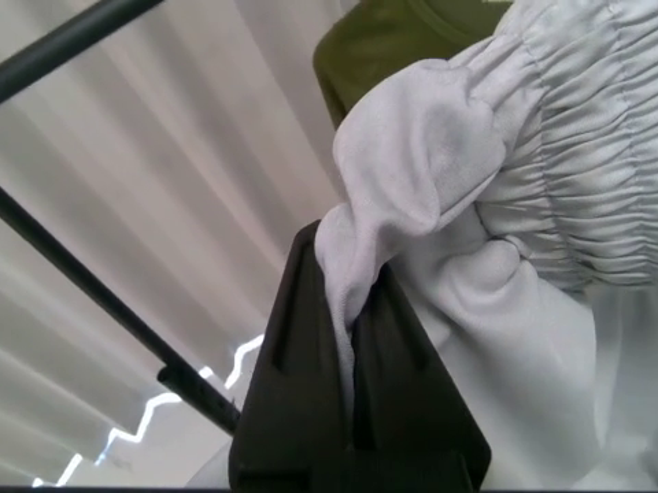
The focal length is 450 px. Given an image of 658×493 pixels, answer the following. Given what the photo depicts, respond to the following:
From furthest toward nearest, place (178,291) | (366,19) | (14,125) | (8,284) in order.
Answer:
1. (178,291)
2. (8,284)
3. (14,125)
4. (366,19)

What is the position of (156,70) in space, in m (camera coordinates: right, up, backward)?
(-0.401, 0.412, -1.004)

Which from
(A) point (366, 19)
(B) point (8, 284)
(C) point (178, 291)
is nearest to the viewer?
(A) point (366, 19)

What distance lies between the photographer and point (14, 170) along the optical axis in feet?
3.254

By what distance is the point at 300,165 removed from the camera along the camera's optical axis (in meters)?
1.273

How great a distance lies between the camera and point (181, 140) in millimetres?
1110

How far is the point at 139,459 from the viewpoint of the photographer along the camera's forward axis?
1441mm

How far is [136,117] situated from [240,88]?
0.264 metres

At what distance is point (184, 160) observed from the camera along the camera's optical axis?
114.2cm

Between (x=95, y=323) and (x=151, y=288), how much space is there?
20.9 centimetres

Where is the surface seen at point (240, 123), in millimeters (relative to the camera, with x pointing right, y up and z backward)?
(-231, 320, -1145)

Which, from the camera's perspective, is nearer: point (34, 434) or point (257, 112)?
point (257, 112)

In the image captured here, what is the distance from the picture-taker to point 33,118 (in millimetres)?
965

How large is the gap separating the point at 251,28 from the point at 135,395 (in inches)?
49.64

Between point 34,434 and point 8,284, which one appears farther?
point 34,434

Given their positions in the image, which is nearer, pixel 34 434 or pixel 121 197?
pixel 121 197

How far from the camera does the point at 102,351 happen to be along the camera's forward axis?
136.8 centimetres

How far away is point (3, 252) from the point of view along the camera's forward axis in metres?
1.081

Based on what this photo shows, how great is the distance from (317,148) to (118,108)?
0.530 m

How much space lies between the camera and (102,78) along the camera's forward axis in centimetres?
97.4

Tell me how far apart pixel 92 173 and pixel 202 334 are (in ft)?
2.095

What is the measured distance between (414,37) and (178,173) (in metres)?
0.808

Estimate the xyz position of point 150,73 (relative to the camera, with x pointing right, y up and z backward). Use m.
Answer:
(-0.417, 0.405, -1.001)
